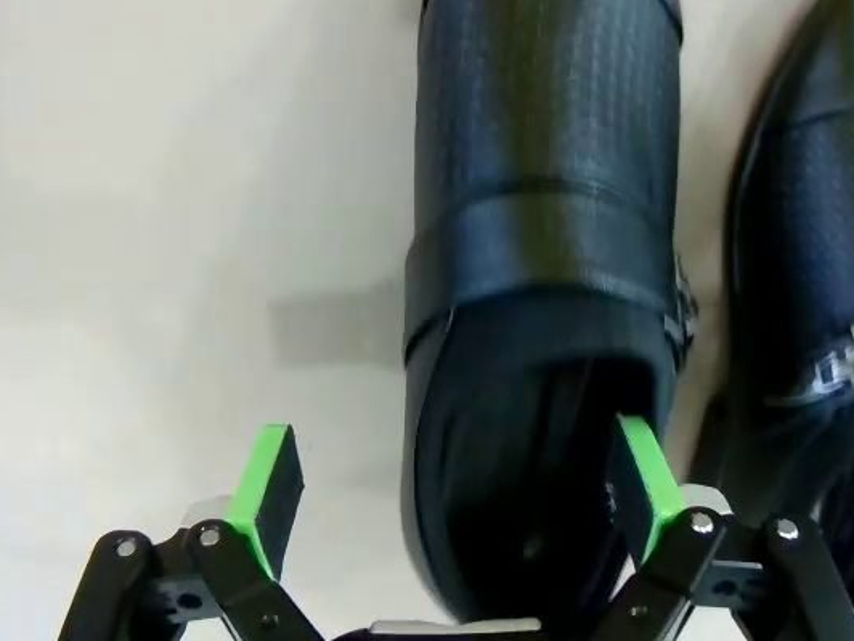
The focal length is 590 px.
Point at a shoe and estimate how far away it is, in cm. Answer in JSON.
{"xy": [551, 307], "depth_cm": 11.7}
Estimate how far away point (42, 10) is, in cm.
16.5
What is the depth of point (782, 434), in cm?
17.5
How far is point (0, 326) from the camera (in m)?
0.20
